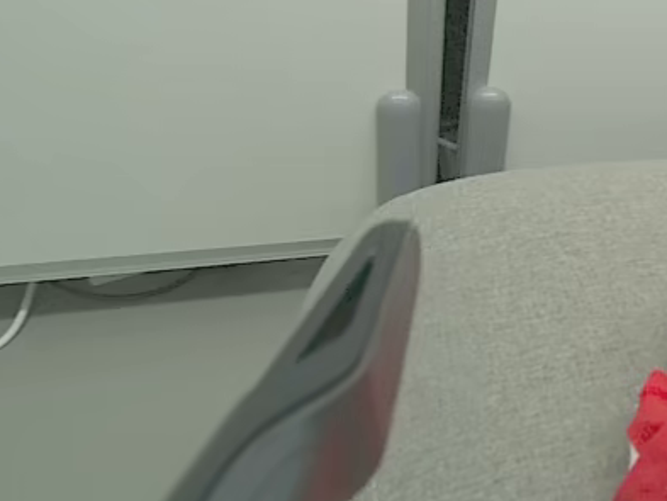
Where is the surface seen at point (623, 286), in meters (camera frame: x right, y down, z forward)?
(0.128, 0.017, 0.361)

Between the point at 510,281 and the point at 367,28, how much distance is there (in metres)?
0.38

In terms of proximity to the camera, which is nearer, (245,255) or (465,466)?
(465,466)

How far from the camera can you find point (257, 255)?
2.793ft

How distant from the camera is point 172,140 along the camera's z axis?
760mm

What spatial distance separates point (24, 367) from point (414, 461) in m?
0.61

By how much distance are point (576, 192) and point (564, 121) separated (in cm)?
36.1

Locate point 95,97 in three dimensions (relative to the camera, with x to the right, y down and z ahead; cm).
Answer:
(-18.1, -12.2, 73.1)

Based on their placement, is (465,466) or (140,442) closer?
(465,466)

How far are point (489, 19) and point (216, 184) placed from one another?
28.1 centimetres

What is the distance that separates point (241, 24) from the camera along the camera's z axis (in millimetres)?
693

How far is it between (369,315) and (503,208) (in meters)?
0.35

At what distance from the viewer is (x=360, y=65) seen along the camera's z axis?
0.72 m

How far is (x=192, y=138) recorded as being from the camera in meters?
0.76

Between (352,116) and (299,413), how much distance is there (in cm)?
68.3

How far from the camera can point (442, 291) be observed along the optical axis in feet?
1.26

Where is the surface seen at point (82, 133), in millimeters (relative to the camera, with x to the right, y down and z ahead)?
(-195, -96, 751)

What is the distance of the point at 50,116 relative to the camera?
740mm

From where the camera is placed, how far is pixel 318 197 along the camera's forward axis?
0.81 meters

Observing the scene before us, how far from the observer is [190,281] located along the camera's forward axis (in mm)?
933
